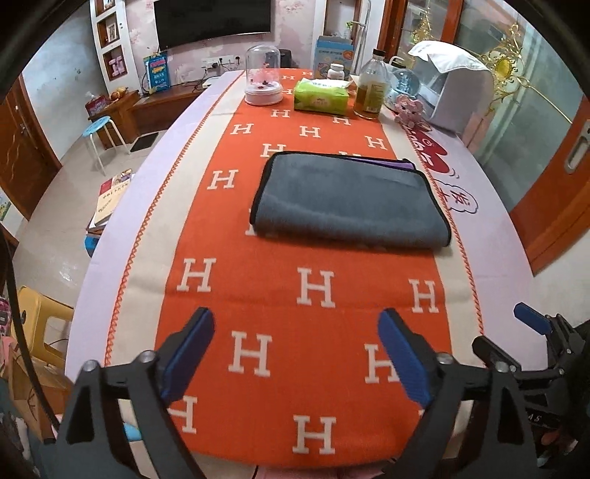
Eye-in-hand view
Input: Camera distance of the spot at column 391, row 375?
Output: 208mm
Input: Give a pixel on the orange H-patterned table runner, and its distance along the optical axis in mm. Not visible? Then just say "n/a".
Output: column 258, row 287, 260mm
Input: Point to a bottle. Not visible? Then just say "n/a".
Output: column 371, row 88
